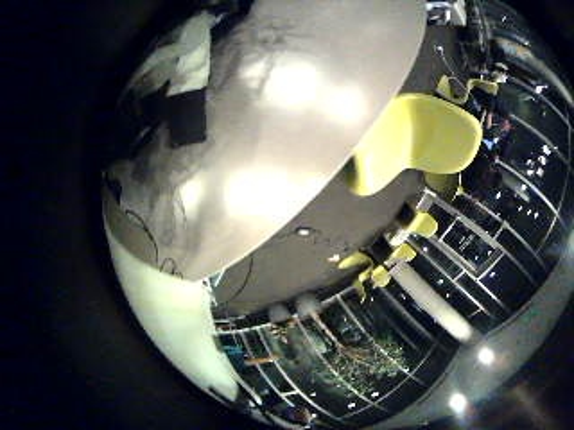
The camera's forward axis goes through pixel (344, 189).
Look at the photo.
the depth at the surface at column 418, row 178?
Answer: 2.348m
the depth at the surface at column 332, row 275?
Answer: 2.486m
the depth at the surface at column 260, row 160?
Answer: 0.104m
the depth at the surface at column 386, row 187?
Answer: 1.810m
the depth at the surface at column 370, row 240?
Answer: 2.584m
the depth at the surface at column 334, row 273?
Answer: 2.477m
